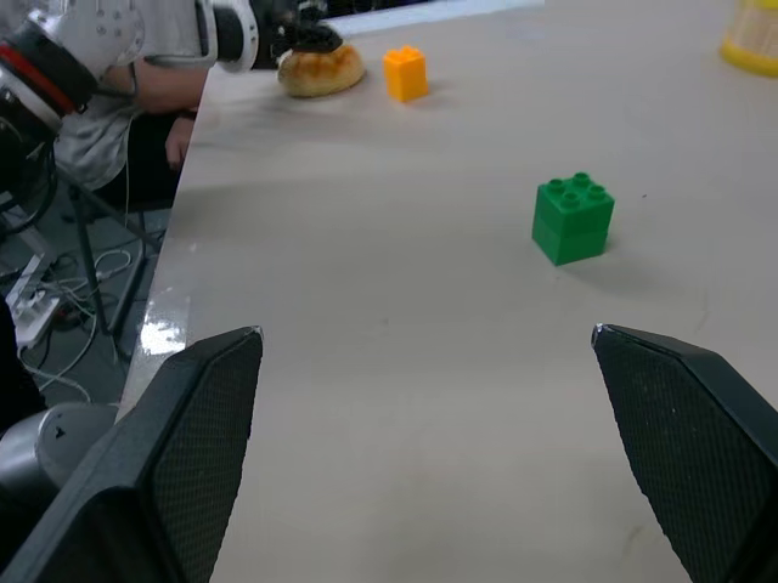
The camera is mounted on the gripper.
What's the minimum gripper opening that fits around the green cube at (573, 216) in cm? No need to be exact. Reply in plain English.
I'd put it at 4 cm.
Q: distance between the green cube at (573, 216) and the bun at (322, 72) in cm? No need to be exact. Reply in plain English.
My estimate is 35 cm.
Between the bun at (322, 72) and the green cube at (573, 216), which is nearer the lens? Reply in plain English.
The green cube.
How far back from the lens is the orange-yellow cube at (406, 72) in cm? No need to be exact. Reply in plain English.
About 46 cm.
